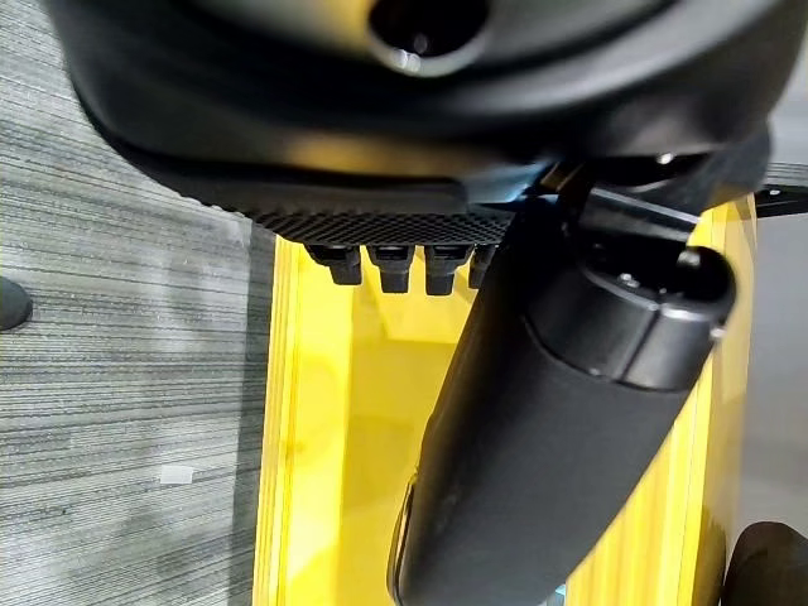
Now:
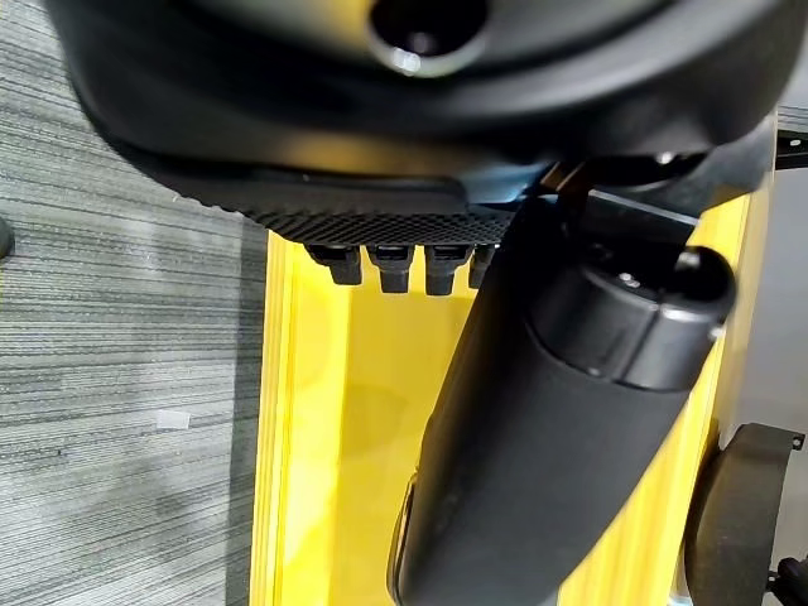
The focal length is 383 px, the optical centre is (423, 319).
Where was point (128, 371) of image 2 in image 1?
[134, 428]
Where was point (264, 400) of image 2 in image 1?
[265, 456]
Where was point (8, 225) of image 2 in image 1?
[27, 293]
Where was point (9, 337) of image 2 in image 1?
[21, 399]
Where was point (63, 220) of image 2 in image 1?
[79, 286]
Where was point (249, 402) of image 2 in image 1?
[252, 453]
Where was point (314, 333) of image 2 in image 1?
[315, 388]
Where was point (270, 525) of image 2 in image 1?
[270, 586]
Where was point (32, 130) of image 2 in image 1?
[53, 206]
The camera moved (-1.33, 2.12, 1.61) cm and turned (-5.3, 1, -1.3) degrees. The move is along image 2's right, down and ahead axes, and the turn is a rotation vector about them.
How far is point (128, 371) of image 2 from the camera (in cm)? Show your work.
Same point in image 1: (134, 428)
Lens distortion: small
Without the rotation = (134, 428) rotated by (5.3, -1, 1.3) degrees = (128, 385)
Shift in y = 385 - 371 = 14 px
Pixels from centre = 385 - 319 = 66 px
Depth = (focal length * move down - pixels from centre * move ahead) / shift = (383 * 2.12 - 66 * 1.61) / 14 = (811.96 - 106.26) / 14 = 705.7 / 14 = 50.4 cm
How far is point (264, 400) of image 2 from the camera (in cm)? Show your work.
Same point in image 1: (265, 456)
Lens distortion: small
Without the rotation = (265, 456) rotated by (5.3, -1, 1.3) degrees = (259, 414)
Shift in y = 414 - 400 = 14 px
Pixels from centre = 414 - 319 = 95 px
Depth = (focal length * move down - pixels from centre * move ahead) / shift = (383 * 2.12 - 95 * 1.61) / 14 = (811.96 - 152.95) / 14 = 659.01 / 14 = 47.1 cm
